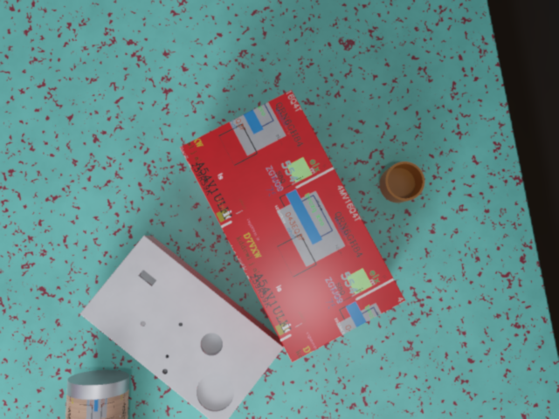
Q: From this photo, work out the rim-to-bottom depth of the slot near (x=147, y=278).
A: 8 mm
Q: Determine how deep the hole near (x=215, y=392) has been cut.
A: 4 mm
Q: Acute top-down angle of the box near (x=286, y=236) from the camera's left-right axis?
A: 62°
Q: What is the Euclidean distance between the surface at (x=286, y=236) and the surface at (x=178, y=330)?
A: 176 mm
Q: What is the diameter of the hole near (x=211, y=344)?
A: 26 mm
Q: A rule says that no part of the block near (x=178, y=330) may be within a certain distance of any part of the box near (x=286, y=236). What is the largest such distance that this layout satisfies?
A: 5 mm
